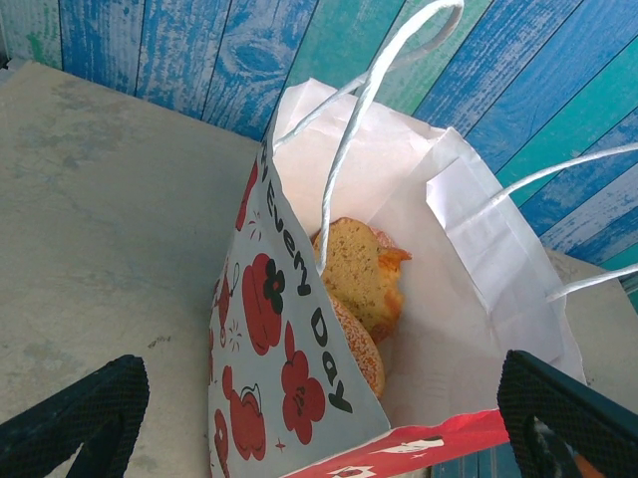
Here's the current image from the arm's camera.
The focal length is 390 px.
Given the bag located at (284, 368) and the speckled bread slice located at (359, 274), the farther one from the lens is the speckled bread slice.
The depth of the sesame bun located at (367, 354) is 27 cm.
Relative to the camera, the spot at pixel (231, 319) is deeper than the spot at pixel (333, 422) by 11 cm.
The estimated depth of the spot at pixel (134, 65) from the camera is 52 cm.
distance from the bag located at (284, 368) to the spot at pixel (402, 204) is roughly 17 cm
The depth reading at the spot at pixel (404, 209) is 32 cm.
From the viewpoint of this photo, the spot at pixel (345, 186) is 31 cm away.
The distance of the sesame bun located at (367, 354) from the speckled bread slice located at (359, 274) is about 7 cm.
